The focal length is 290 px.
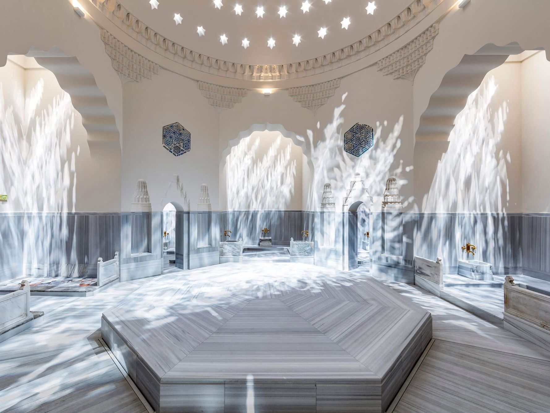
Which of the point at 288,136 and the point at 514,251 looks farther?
the point at 288,136

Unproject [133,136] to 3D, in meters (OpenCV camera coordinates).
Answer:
(-3.19, -1.57, 6.57)

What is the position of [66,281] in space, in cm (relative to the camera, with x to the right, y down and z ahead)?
(-433, 156, 605)

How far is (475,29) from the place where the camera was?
183 inches

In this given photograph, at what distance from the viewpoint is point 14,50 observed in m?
3.94

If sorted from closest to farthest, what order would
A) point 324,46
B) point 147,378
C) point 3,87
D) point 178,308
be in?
point 147,378
point 178,308
point 3,87
point 324,46

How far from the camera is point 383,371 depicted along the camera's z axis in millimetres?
2711

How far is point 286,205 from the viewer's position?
11.2 metres

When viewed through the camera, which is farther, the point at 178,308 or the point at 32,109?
the point at 32,109

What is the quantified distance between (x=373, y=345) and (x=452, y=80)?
16.4 ft

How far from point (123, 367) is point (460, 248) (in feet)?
22.5

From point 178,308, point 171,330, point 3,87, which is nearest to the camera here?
point 171,330

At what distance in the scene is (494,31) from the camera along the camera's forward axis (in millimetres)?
4344

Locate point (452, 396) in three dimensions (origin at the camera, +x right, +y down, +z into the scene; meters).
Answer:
(1.71, 1.83, 2.80)

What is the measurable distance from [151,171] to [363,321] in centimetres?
564

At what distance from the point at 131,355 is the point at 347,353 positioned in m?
2.30

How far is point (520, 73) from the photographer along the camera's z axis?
655 cm

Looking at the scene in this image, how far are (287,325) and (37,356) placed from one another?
2.96m

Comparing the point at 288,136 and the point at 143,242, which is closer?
the point at 143,242

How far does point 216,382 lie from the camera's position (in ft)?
8.63

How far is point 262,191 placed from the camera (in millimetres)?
11203

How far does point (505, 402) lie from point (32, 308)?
21.5 feet

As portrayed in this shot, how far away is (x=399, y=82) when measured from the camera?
6.54 metres
